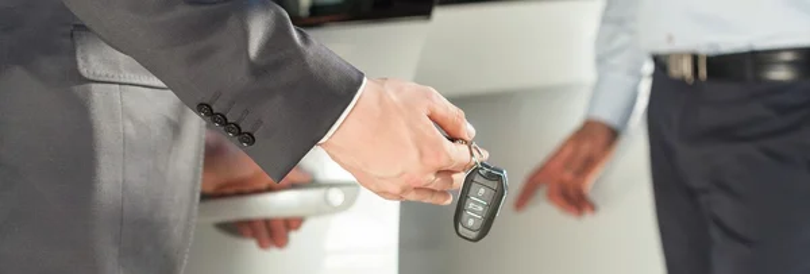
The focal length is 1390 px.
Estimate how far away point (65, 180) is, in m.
1.283
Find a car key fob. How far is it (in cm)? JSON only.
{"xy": [479, 201], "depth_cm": 128.9}
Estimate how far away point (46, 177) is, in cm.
127.9
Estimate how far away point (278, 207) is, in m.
1.654
